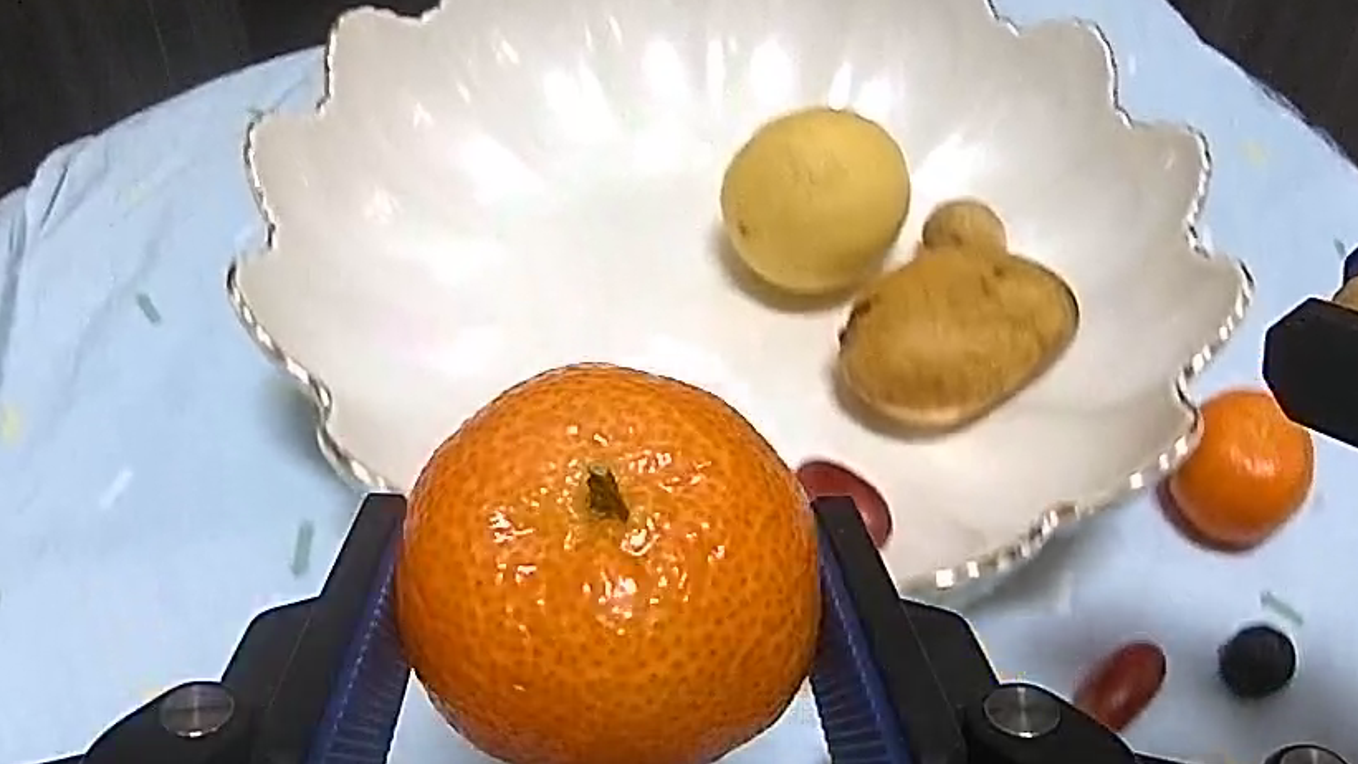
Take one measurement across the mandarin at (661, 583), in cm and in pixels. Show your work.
True size: about 4.3 cm
Endpoints: (401, 546), (818, 606)
Size in the image = sqrt((818 - 401)^2 + (606 - 546)^2) = 421 px
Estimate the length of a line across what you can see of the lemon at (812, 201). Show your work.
True size: about 5.8 cm
Endpoints: (746, 268), (884, 130)
Size in the image = sqrt((884 - 746)^2 + (268 - 130)^2) = 195 px
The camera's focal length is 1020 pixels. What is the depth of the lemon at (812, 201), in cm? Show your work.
Distance = focal length * true size / size in the image = 1020 * 5.8 / 195 = 30.3 cm
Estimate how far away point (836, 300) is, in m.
0.315
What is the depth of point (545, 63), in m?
0.359
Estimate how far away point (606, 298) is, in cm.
32.0
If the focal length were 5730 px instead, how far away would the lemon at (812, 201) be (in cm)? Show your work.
Distance = focal length * true size / size in the image = 5730 * 5.8 / 195 = 170.4 cm
